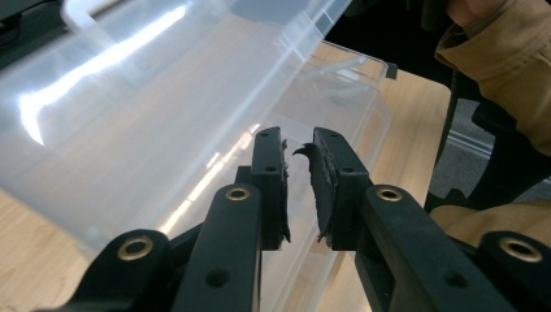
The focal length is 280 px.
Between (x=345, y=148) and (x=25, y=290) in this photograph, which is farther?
(x=25, y=290)

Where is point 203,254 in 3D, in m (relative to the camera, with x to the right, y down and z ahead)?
(-0.014, 0.020, 0.056)

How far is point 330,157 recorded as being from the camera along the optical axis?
0.093m

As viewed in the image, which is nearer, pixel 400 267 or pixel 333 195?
pixel 400 267

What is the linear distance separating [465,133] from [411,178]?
111.5 centimetres

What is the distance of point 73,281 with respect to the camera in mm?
322

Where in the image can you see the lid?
(131, 130)

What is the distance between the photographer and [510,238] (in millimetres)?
62

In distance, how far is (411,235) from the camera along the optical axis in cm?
6.1

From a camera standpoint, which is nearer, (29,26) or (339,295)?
(339,295)

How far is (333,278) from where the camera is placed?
336mm

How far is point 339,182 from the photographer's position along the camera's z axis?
8.2 centimetres

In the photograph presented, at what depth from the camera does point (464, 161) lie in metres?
1.206

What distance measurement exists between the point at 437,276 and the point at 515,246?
25mm

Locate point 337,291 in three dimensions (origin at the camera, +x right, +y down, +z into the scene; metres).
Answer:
(0.072, 0.158, 0.328)

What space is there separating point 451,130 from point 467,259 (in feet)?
4.857

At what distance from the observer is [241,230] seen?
0.063 metres

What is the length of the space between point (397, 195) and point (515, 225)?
1.219 feet
